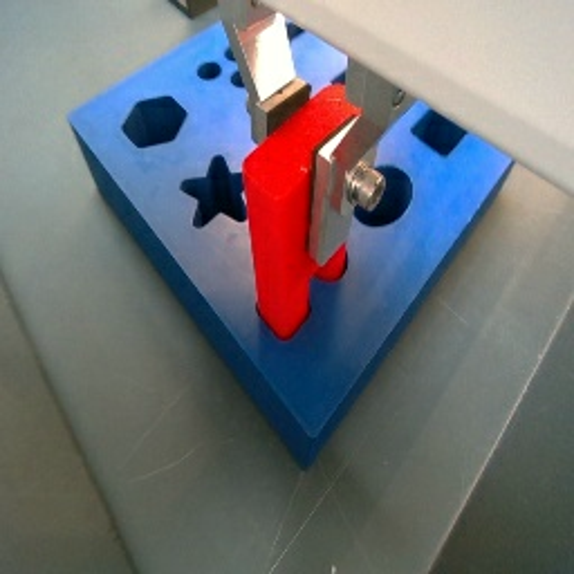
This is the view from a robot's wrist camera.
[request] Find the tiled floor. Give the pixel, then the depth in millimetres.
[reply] Not in frame.
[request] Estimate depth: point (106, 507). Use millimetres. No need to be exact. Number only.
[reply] 185
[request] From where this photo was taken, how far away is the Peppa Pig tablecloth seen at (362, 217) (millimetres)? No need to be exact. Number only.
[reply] Not in this picture.
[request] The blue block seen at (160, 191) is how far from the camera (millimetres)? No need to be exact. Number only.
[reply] 212
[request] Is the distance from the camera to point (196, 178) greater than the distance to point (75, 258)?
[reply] Nope.
